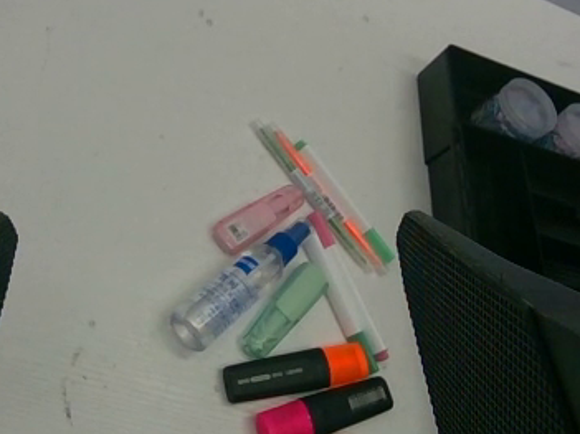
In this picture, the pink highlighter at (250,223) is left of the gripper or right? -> Right.
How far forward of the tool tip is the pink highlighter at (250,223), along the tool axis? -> Approx. 20.0 centimeters.
